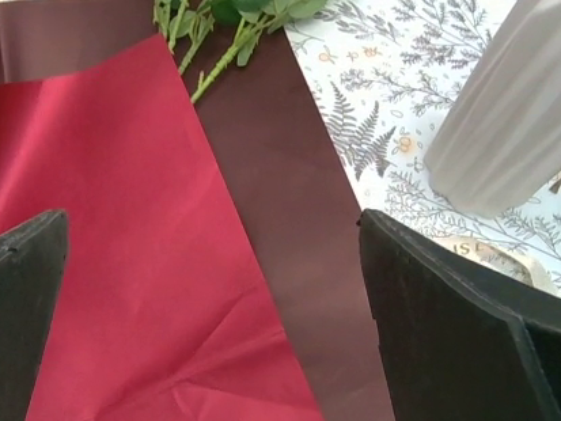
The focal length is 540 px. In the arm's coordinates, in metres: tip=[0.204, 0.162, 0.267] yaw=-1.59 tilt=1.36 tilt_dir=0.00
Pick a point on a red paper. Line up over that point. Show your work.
Red paper: pixel (171, 371)
Where the gripper would land: (242, 345)
Gap right in the picture ≈ -0.048 m
Gap up in the picture ≈ -0.016 m
Picture right, in the arm's axes = (cos(yaw), sin(yaw)) = (cos(-1.59), sin(-1.59)) = (-0.019, -1.000)
Picture up, in the arm's axes = (-sin(yaw), cos(yaw)) = (1.000, -0.019)
Move = gap right × picture right + gap up × picture up = -0.048 × (-0.019, -1.000) + (-0.016) × (1.000, -0.019) = (-0.015, 0.048) m
New position = tip + move = (0.204, 0.162) + (-0.015, 0.048) = (0.189, 0.210) m
Distance to move = √((-0.015)² + 0.048²) = 0.050 m
Lined up before moving (within 0.02 m)? 0.050 ≥ 0.02, so no
